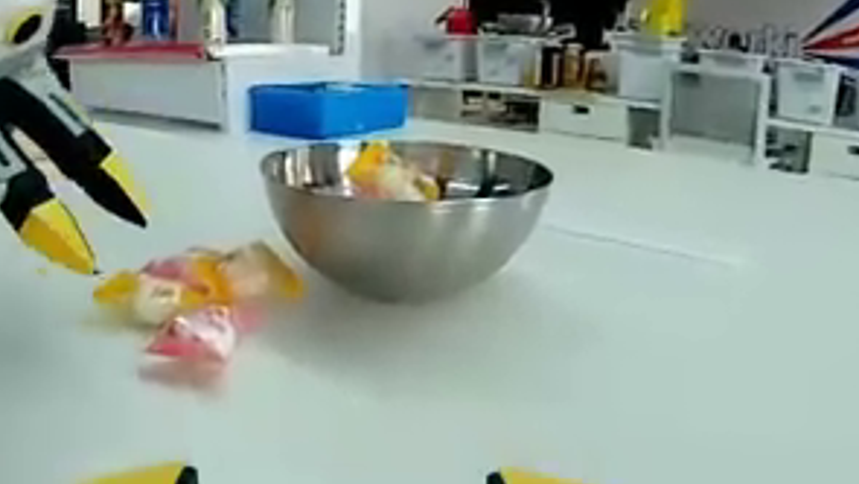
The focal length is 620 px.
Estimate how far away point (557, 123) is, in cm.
253.5
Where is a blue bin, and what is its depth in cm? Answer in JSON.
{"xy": [283, 109], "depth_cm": 112.1}
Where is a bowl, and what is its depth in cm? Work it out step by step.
Location: (388, 249)
Opposite edges: (278, 221), (534, 221)
Size in the image = 534 - 278 = 256 px
Real size ≈ 15.6 cm
Depth = focal length · real size / size in the image = 620 · 15.6 / 256 = 37.8 cm
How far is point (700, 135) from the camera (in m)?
2.15
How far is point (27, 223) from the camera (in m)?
0.29
